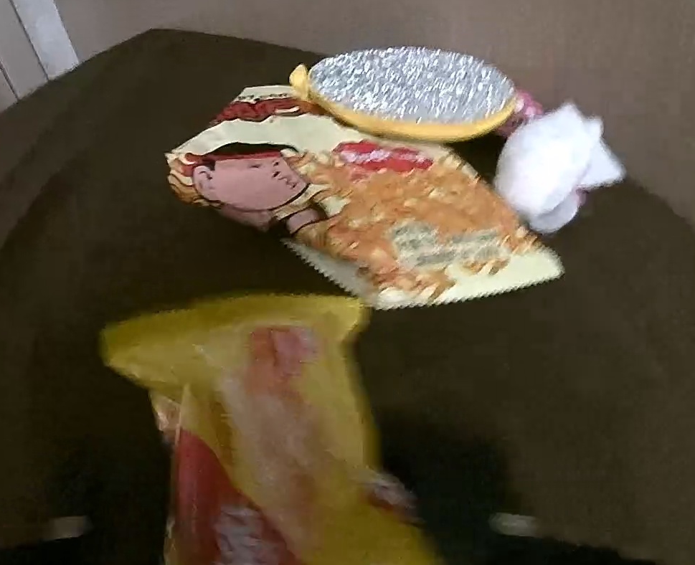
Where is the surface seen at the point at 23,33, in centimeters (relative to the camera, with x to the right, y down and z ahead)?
(-50.9, -43.7, 49.6)

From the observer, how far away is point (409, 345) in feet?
0.465

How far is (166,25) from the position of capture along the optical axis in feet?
1.282

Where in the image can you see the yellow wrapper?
(290, 484)

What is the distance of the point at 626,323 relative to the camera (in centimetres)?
14.5

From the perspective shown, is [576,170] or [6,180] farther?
[6,180]

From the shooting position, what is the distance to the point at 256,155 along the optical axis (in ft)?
0.496

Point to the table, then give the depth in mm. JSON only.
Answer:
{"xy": [612, 377], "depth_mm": 131}

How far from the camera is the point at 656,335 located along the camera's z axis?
0.462 ft

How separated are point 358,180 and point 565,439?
11.1cm

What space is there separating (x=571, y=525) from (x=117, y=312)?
173 millimetres

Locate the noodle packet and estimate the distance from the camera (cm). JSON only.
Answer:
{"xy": [361, 204], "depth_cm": 14.8}

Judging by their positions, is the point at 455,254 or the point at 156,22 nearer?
the point at 455,254

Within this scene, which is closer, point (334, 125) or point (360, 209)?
point (360, 209)

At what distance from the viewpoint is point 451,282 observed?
0.140 meters

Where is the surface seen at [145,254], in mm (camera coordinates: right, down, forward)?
(-84, -13, 171)

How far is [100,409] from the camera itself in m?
0.127

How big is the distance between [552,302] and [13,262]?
0.793 feet

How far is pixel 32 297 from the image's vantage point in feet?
0.519

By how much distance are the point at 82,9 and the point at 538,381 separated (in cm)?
70.8
